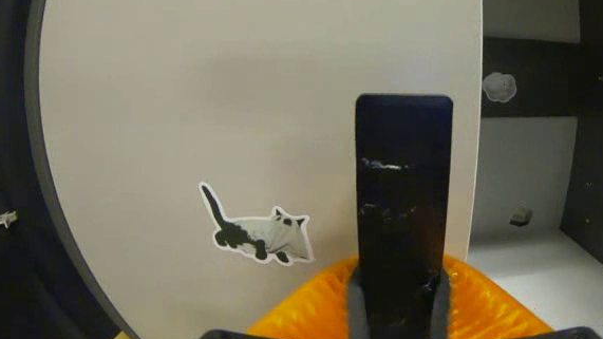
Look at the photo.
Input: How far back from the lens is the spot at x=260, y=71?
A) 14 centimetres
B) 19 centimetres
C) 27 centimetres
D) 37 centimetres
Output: A
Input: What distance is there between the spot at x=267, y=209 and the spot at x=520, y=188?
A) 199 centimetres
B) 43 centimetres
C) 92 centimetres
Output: B
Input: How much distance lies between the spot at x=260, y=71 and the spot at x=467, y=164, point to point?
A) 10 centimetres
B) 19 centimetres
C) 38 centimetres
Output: A
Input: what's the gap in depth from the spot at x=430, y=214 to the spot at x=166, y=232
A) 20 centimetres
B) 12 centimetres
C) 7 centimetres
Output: C
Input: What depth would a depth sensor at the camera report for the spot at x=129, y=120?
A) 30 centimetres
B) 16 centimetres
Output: B
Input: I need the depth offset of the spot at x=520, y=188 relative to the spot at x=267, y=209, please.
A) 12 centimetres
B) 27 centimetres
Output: B
